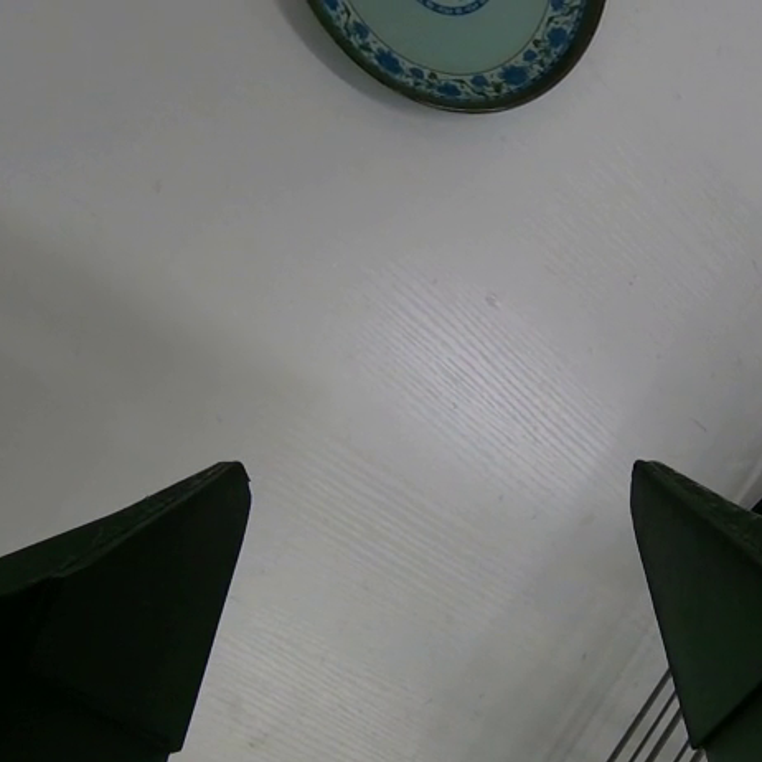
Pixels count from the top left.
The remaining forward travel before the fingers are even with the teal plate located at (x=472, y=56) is 0.23 m.
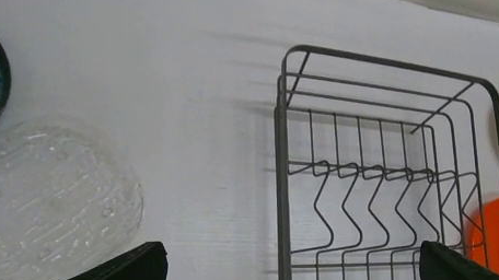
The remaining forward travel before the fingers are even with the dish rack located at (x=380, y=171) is 0.28 m.
